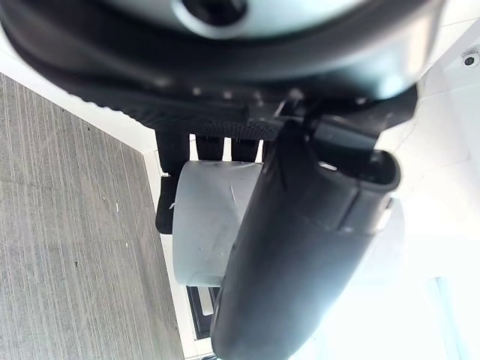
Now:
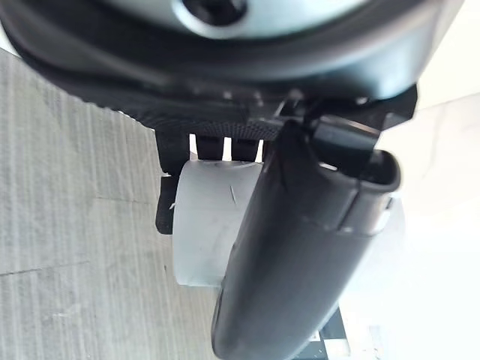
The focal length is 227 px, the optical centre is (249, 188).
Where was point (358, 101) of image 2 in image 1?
on the gripper
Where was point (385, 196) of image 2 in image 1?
on the gripper
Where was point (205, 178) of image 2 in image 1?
moved
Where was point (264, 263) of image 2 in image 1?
on the gripper
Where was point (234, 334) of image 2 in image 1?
on the gripper
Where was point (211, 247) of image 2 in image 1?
moved
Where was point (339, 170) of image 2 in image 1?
on the gripper
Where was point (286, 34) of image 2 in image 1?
on the gripper
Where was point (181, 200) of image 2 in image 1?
moved
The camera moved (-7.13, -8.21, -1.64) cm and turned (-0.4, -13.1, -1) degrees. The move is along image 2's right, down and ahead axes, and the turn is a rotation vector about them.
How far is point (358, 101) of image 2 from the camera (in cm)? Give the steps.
Match in image 1: it moves with the camera, so can't triangulate
Estimated depth: about 5.5 cm
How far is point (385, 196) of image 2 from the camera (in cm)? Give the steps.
Match in image 1: it moves with the camera, so can't triangulate
Estimated depth: about 5.0 cm
